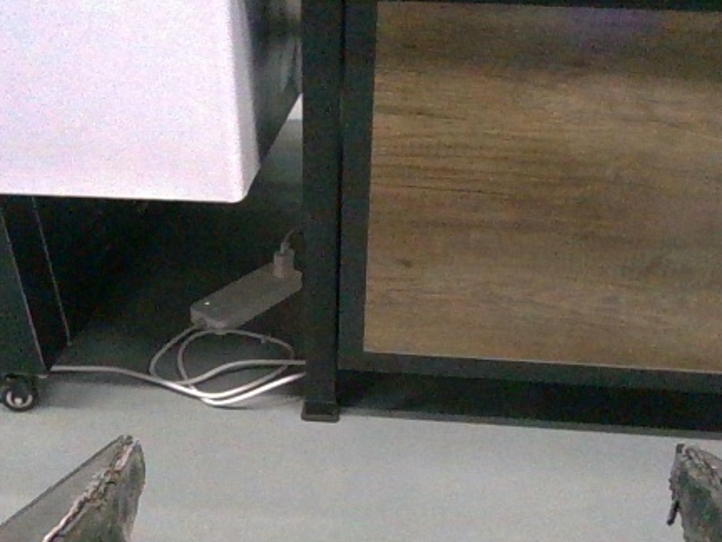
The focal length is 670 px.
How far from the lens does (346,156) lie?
2.287 ft

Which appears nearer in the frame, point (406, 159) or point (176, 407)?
point (406, 159)

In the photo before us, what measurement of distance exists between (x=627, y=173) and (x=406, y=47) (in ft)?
0.835

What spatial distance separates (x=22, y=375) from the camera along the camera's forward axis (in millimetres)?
884

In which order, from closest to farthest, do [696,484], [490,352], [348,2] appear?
[696,484] → [348,2] → [490,352]

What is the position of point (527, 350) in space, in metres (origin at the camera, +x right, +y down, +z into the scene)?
(0.197, 0.095, 0.790)

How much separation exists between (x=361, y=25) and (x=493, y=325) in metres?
0.358

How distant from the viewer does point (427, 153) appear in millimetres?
691

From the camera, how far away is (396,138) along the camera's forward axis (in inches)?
27.00

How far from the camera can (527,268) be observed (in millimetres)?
742

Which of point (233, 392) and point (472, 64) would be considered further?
point (233, 392)

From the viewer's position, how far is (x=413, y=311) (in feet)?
2.556

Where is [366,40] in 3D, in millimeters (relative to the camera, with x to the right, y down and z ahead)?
(5, -216, 645)

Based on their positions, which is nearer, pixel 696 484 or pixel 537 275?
pixel 696 484

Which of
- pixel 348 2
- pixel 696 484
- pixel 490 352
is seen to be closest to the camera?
pixel 696 484

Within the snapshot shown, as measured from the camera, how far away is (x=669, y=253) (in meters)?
0.722

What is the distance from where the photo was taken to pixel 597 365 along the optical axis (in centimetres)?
79.0

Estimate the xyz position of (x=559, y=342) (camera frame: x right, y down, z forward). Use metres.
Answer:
(0.232, 0.084, 0.783)

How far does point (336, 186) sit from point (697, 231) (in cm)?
38.2

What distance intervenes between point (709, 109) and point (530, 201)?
0.602 feet

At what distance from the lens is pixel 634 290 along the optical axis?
0.745 m

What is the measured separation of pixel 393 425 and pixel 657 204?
0.427 meters

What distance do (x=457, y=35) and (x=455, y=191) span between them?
0.502 feet
